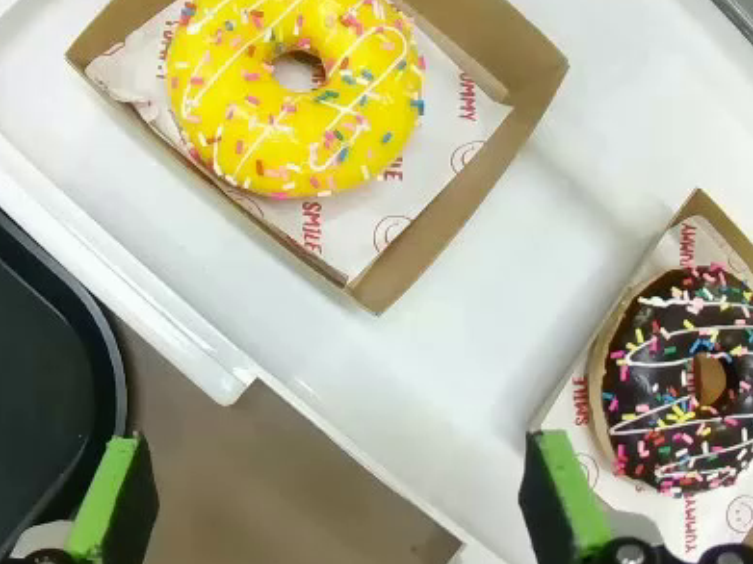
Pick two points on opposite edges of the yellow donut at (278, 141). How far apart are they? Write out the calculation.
Actual size ~ 8.9 cm
Edges: (166, 77), (420, 77)
Size in the image = 420 - 166 = 254 px
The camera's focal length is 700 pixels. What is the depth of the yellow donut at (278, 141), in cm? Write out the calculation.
Distance from the camera = focal length * actual size / size in the image = 700 * 8.9 / 254 = 24.5 cm
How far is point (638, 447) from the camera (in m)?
0.230
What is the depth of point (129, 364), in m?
0.245
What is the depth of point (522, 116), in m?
0.258
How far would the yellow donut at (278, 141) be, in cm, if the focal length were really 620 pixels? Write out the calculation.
Distance from the camera = focal length * actual size / size in the image = 620 * 8.9 / 254 = 21.7 cm
